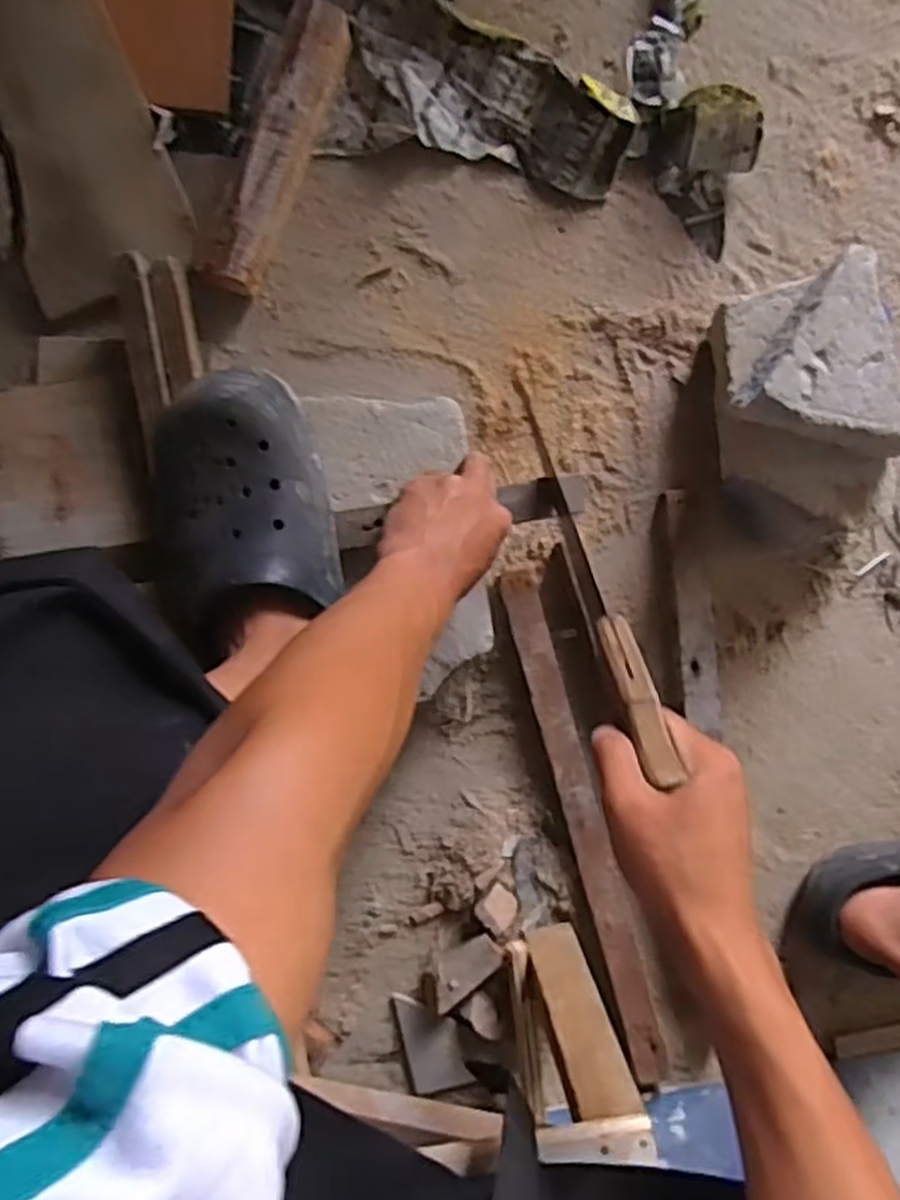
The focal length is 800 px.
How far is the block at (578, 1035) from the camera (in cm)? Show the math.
Opposite edges: (543, 927), (611, 1118)
Actual size ≈ 14.9 cm
Apparent size = sqrt((611 - 543)^2 + (1118 - 927)^2) = 203 px
Depth = focal length * actual size / apparent size = 800 * 14.9 / 203 = 58.7 cm
